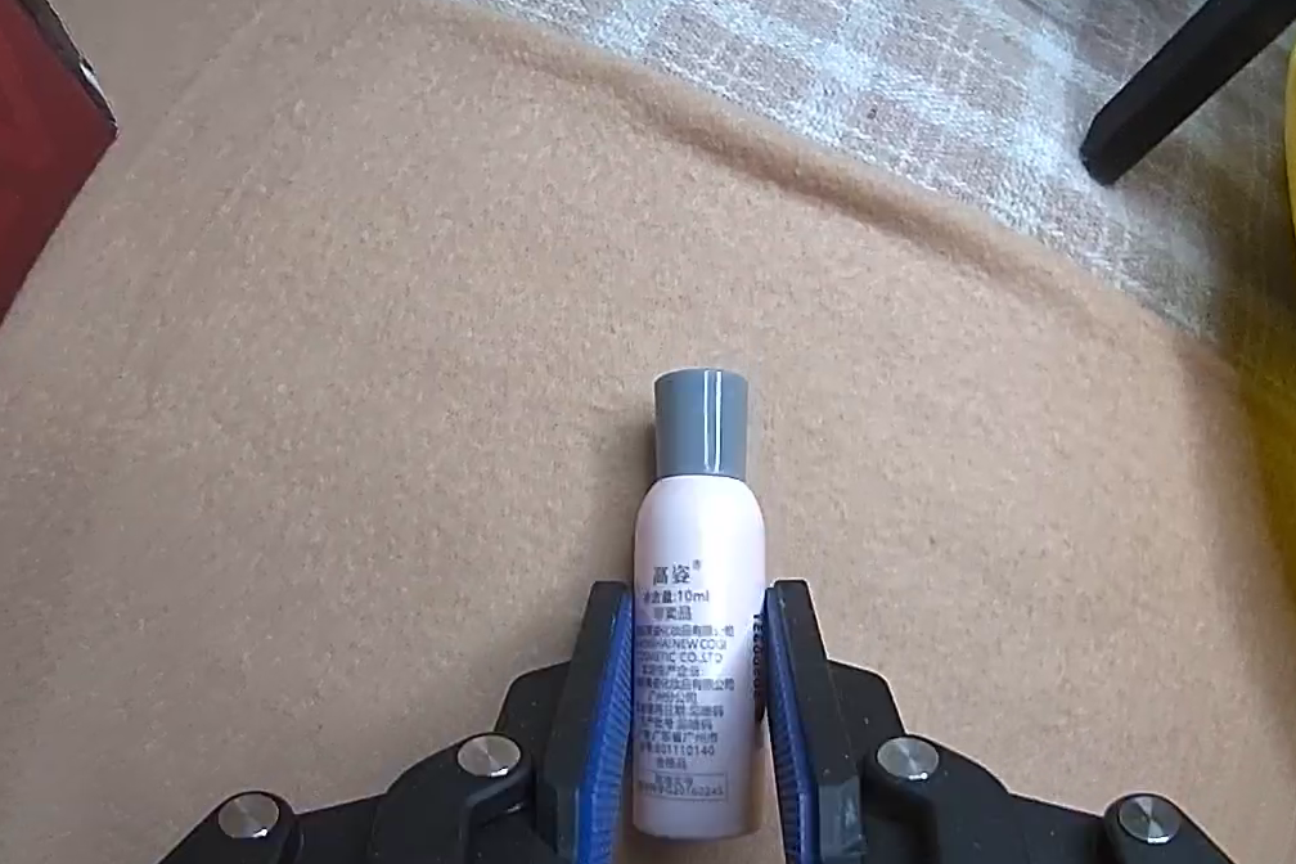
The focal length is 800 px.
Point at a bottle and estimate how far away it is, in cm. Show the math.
Location: (696, 526)
Endpoints: (635, 603), (761, 604)
Span in the image = sqrt((761 - 635)**2 + (604 - 603)**2) = 126 px
Physical span ~ 1.8 cm
Depth = focal length * physical span / span in the image = 800 * 1.8 / 126 = 11.4 cm
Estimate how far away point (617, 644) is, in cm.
10.2
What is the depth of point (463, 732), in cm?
12.1
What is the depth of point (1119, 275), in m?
0.159
